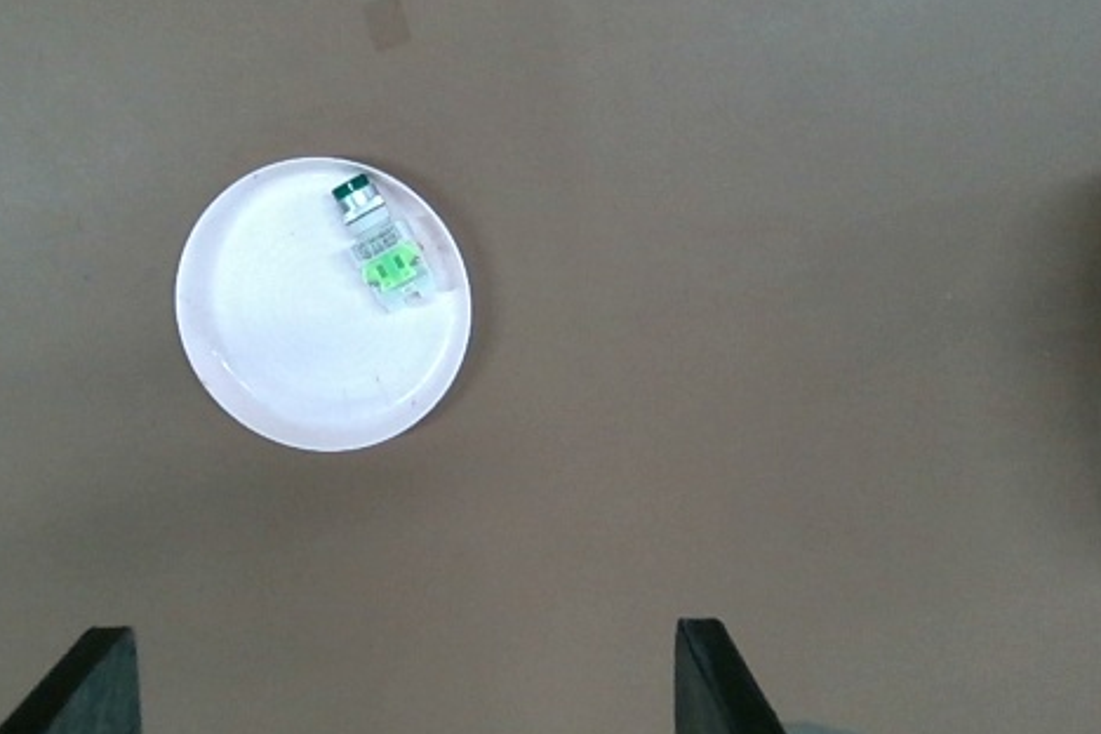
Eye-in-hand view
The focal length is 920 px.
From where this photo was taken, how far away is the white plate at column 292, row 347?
The depth is 58.2 cm.
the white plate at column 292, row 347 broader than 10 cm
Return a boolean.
true
